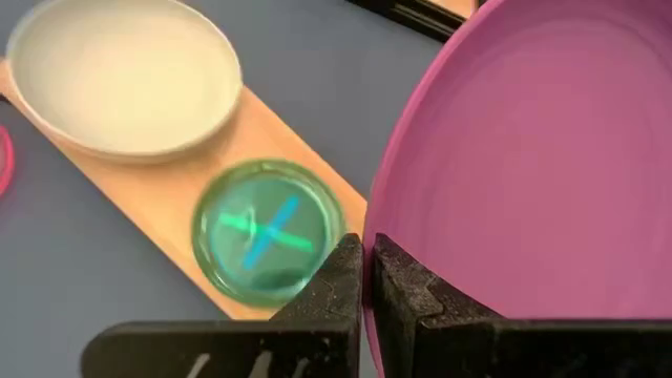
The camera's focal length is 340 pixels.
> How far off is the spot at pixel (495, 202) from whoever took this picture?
140 millimetres.
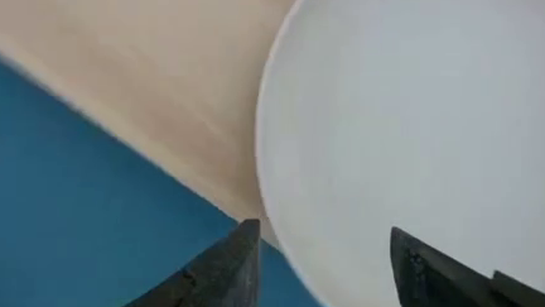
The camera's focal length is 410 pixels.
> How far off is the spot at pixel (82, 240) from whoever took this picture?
227 millimetres.
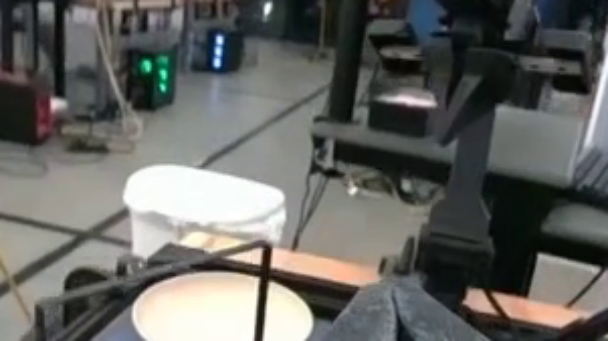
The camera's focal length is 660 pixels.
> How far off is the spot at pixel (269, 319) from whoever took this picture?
735 millimetres.
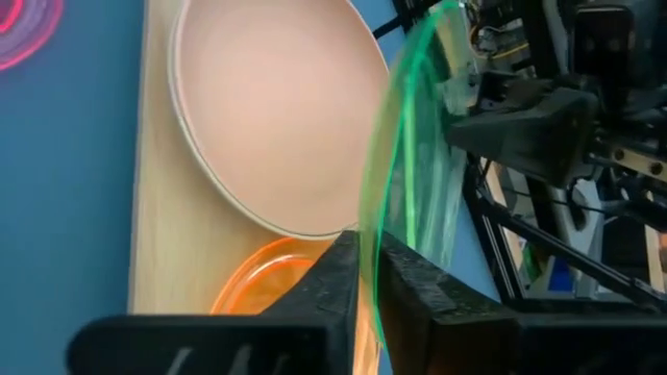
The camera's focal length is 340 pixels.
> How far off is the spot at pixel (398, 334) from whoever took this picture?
77 millimetres.
